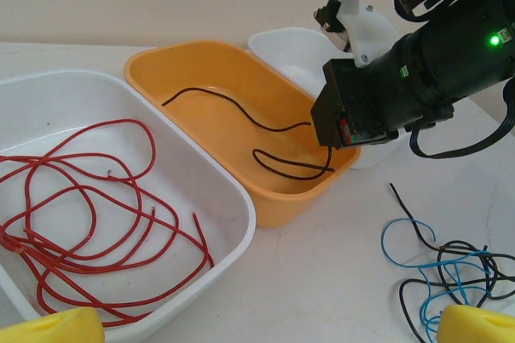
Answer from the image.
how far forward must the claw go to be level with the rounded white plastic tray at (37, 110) Something like 24.1 centimeters.
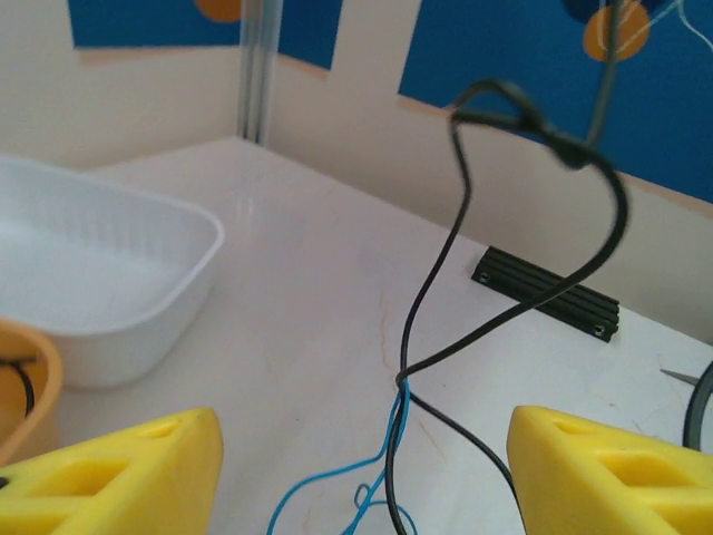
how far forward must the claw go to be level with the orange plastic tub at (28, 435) Something like 6.5 centimeters.
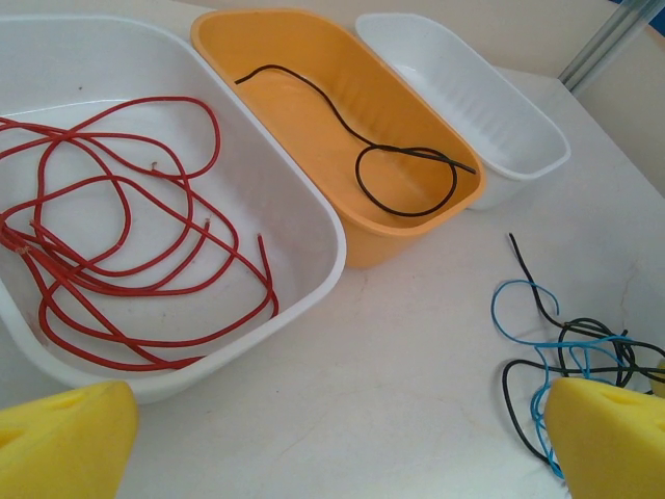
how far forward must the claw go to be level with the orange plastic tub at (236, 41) Something like 32.3 centimeters.
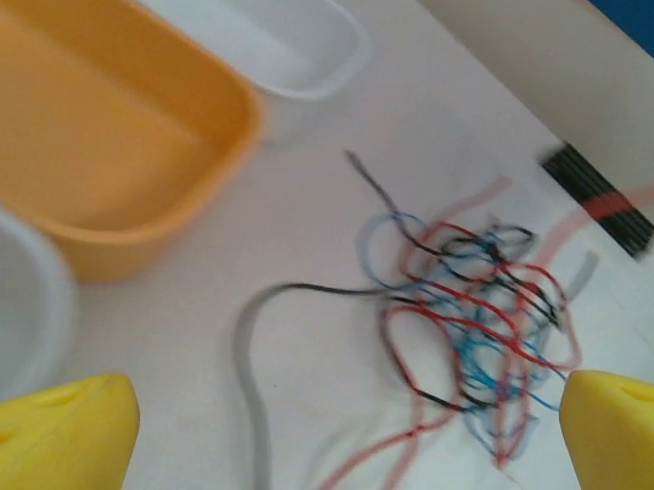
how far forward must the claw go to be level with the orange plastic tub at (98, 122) Something like 24.3 centimeters.
